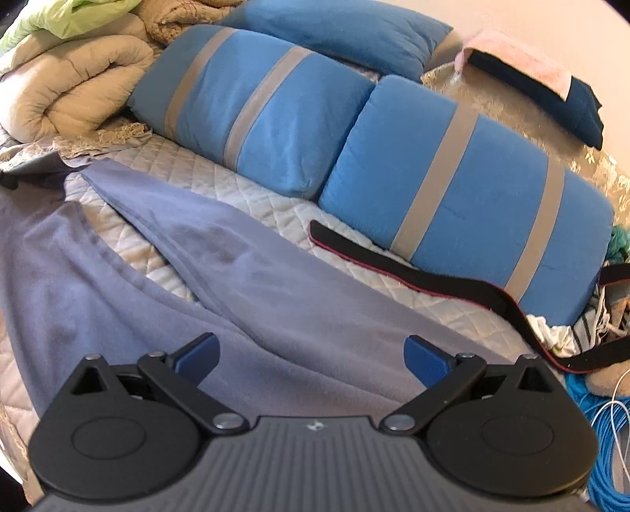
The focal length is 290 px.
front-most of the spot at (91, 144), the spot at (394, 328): The spot at (394, 328).
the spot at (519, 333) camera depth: 39.9 cm.
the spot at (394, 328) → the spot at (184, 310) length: 22.8 cm.
